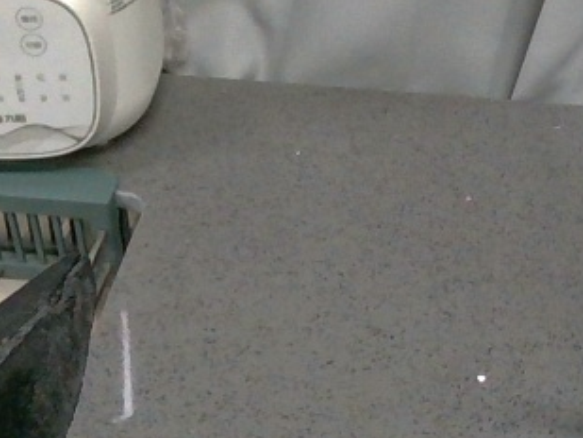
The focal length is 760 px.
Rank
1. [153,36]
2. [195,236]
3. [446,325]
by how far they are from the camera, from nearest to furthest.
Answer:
[446,325], [195,236], [153,36]

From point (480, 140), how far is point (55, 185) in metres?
0.346

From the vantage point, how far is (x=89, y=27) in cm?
50.6

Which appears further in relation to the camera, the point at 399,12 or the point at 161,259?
the point at 399,12

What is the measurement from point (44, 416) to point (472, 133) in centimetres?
59.4

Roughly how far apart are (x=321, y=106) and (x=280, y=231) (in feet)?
0.570

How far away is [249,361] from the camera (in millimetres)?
449

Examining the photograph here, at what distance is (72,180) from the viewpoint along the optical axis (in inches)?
22.55

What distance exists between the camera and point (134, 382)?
0.438 meters

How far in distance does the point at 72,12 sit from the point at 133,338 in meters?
0.215

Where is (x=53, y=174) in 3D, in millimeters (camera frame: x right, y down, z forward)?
(-179, -34, 576)

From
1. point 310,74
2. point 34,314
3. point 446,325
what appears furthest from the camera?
point 310,74

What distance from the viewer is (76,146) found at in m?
0.559

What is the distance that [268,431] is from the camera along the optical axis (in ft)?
1.360

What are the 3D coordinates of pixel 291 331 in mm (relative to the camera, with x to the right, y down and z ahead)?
(0, 67, 467)

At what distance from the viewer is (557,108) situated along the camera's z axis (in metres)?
0.684

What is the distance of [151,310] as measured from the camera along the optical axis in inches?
18.87

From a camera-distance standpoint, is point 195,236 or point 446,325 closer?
point 446,325

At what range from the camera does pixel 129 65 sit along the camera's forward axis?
0.557 meters

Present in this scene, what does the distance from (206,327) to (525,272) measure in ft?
0.711

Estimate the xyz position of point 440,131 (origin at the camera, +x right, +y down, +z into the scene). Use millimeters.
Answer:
(130, -77, 646)

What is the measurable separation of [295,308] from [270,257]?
0.160 feet
